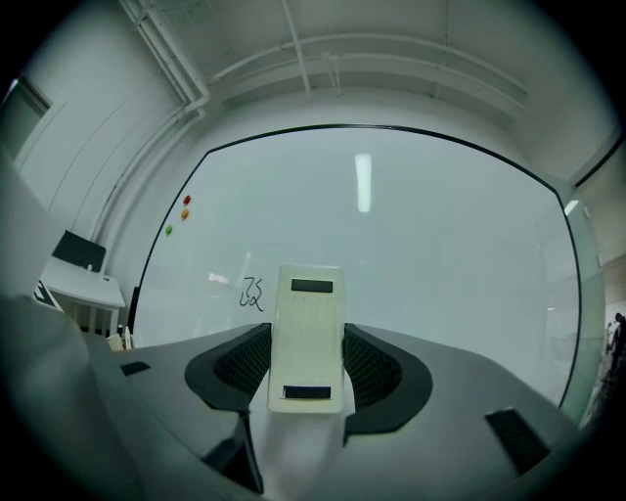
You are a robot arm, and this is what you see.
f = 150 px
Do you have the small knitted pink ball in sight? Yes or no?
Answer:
no
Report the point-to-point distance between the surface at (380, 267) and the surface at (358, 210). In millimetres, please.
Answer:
84 millimeters
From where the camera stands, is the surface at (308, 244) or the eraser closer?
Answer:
the eraser
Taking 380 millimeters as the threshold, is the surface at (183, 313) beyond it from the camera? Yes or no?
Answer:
no
